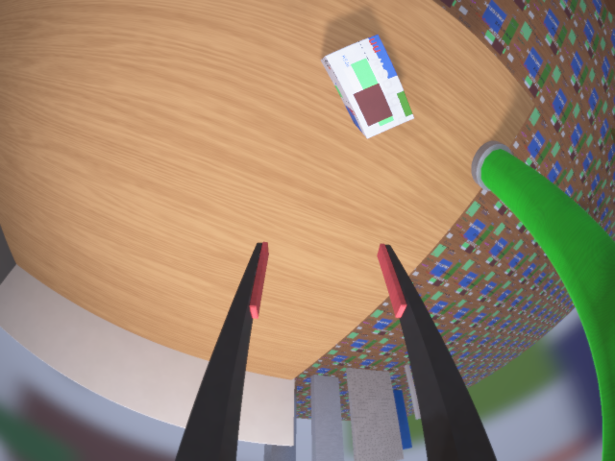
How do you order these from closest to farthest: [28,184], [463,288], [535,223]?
1. [535,223]
2. [28,184]
3. [463,288]

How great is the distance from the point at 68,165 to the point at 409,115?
1.984ft

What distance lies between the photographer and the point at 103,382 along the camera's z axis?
0.503 metres

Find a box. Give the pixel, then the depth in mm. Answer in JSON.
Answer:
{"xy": [368, 85], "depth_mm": 221}

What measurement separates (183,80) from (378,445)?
2572 mm

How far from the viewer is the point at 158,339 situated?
698 millimetres

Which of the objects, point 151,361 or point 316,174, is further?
point 151,361

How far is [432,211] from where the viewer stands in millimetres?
411

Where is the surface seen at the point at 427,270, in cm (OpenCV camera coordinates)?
(71.7, 23.9, 137.2)

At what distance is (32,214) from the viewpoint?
1.287ft

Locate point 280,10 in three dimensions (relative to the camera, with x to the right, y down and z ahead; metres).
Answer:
(-0.035, -0.280, 0.230)

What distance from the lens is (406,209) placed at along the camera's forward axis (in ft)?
1.341

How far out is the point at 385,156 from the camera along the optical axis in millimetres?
353

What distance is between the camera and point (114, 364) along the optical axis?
572 mm

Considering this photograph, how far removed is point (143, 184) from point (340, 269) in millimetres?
405

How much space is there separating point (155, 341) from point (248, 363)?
0.344 m

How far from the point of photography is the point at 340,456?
1591 mm

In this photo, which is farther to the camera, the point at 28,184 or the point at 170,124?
the point at 28,184
